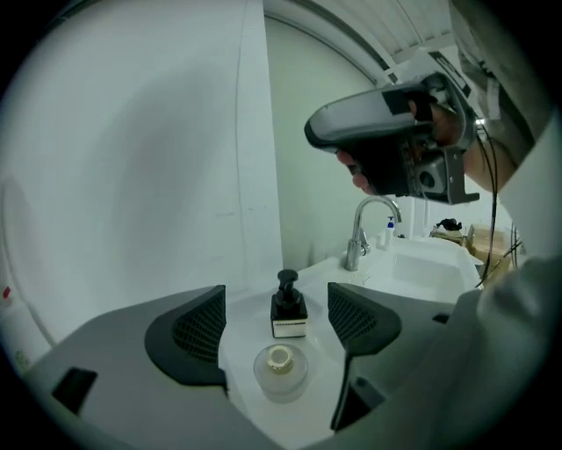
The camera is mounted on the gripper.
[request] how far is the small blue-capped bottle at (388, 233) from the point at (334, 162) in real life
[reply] Around 0.449 meters.
